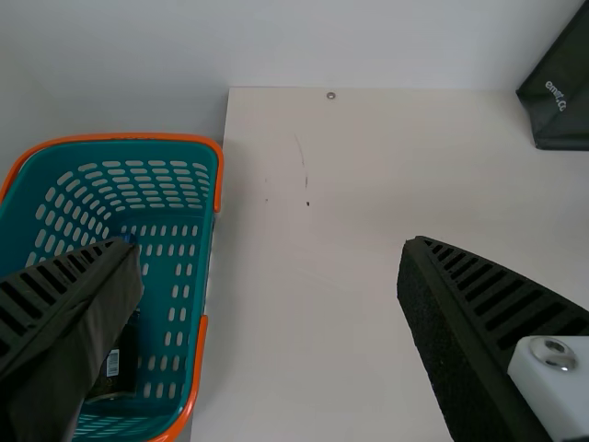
> Give me the range from the camera to the coffee bottle located at (118, 369). In cm, please. Digits only.
47.3
> What's the spatial distance between the coffee bottle located at (118, 369) and the point at (520, 79) in cm? Digits only.
75.0
> I need the actual distance from the point at (131, 97) to the point at (116, 393), not the on-screen one. In cm, please. Digits only.
46.6
> What's farther from the viewpoint: the point at (520, 79) or the point at (39, 173)?
point at (520, 79)
